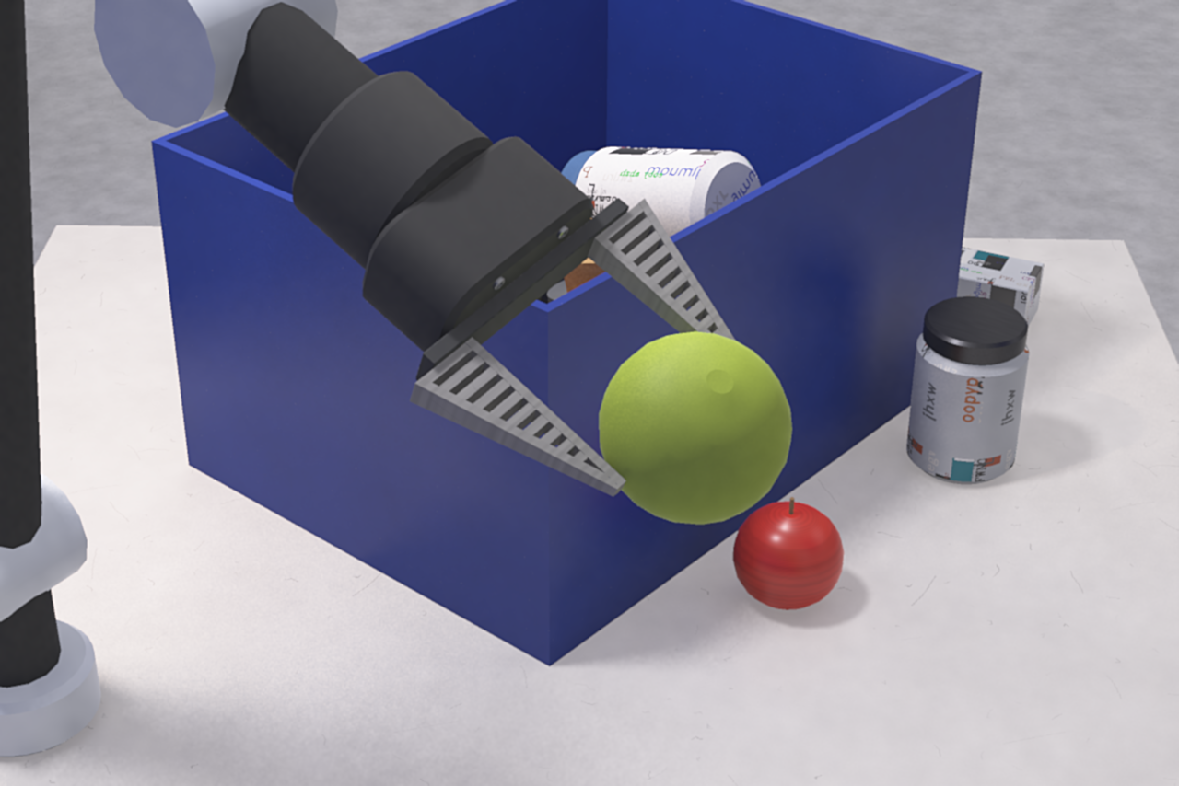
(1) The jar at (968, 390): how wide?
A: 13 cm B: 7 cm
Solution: B
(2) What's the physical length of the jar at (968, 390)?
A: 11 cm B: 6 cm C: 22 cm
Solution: A
